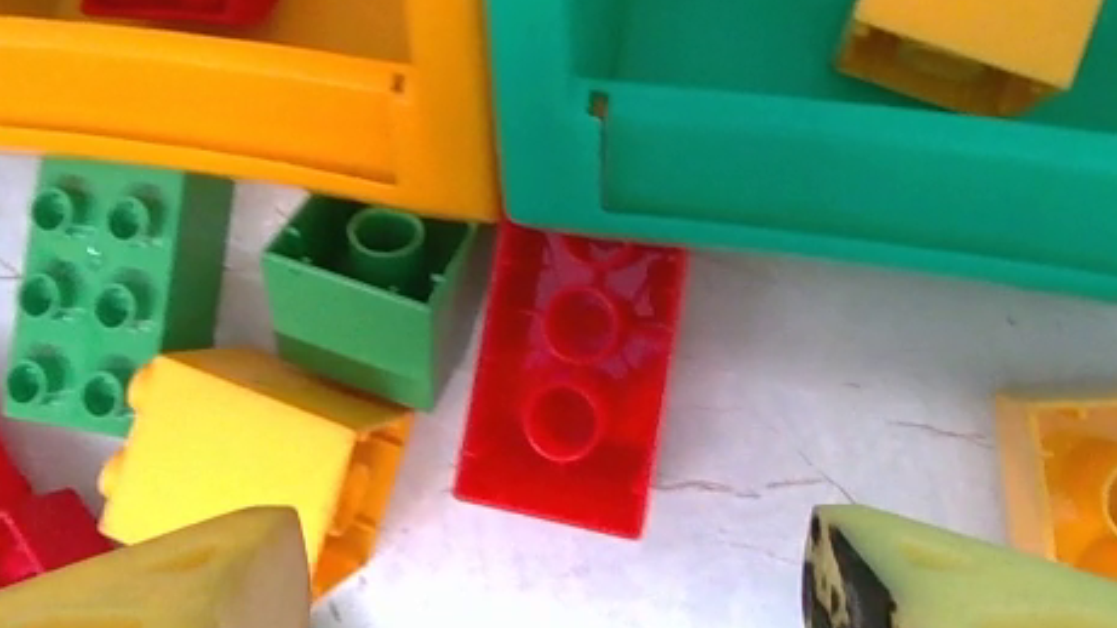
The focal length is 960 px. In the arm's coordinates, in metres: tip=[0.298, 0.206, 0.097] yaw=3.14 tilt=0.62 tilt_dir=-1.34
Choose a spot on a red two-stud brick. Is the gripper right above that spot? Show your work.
Red two-stud brick: pixel (573, 374)
Spot straight below the gripper: (618, 469)
Gap right in the image: about -0.008 m
Gap up in the image: about 0.015 m
Image right, in the arm's axes = (cos(yaw), sin(yaw)) = (cos(3.14), sin(3.14)) = (-1.000, 0.002)
Image up, in the arm's axes = (-sin(yaw), cos(yaw)) = (-0.002, -1.000)
Move = gap right * image right + gap up * image up = -0.008 * (-1.000, 0.002) + 0.015 * (-0.002, -1.000) = (0.008, -0.015) m
Goal = tip + move = (0.298, 0.206) + (0.008, -0.015) = (0.306, 0.191) m
Length of the move = sqrt(0.008^2 + (-0.015)^2) = 0.017 m
Lined up (within 0.02 m)? 0.017 < 0.02, so yes
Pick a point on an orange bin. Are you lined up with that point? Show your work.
Orange bin: pixel (139, 76)
Spot straight below the gripper: (618, 469)
Gap right in the image: about -0.073 m
Gap up in the image: about 0.063 m
Image right, in the arm's axes = (cos(yaw), sin(yaw)) = (cos(3.14), sin(3.14)) = (-1.000, 0.002)
Image up, in the arm's axes = (-sin(yaw), cos(yaw)) = (-0.002, -1.000)
Move = gap right * image right + gap up * image up = -0.073 * (-1.000, 0.002) + 0.063 * (-0.002, -1.000) = (0.073, -0.063) m
Goal = tip + move = (0.298, 0.206) + (0.073, -0.063) = (0.371, 0.143) m
Length of the move = sqrt(0.073^2 + (-0.063)^2) = 0.096 m
Lined up (within 0.02 m)? 0.096 >= 0.02, so no
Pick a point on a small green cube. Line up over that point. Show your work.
Small green cube: pixel (371, 299)
Spot straight below the gripper: (618, 469)
Gap right in the image: about -0.039 m
Gap up in the image: about 0.027 m
Image right, in the arm's axes = (cos(yaw), sin(yaw)) = (cos(3.14), sin(3.14)) = (-1.000, 0.002)
Image up, in the arm's axes = (-sin(yaw), cos(yaw)) = (-0.002, -1.000)
Move = gap right * image right + gap up * image up = -0.039 * (-1.000, 0.002) + 0.027 * (-0.002, -1.000) = (0.039, -0.027) m
Goal = tip + move = (0.298, 0.206) + (0.039, -0.027) = (0.337, 0.179) m
Length of the move = sqrt(0.039^2 + (-0.027)^2) = 0.047 m
Lined up before moving (within 0.02 m)? 0.047 >= 0.02, so no
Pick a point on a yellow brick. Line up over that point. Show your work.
Yellow brick: pixel (245, 452)
Spot straight below the gripper: (618, 469)
Gap right in the image: about -0.061 m
Gap up in the image: about 0.003 m
Image right, in the arm's axes = (cos(yaw), sin(yaw)) = (cos(3.14), sin(3.14)) = (-1.000, 0.002)
Image up, in the arm's axes = (-sin(yaw), cos(yaw)) = (-0.002, -1.000)
Move = gap right * image right + gap up * image up = -0.061 * (-1.000, 0.002) + 0.003 * (-0.002, -1.000) = (0.061, -0.003) m
Goal = tip + move = (0.298, 0.206) + (0.061, -0.003) = (0.359, 0.203) m
Length of the move = sqrt(0.061^2 + (-0.003)^2) = 0.061 m
Lined up before moving (within 0.02 m)? 0.061 >= 0.02, so no
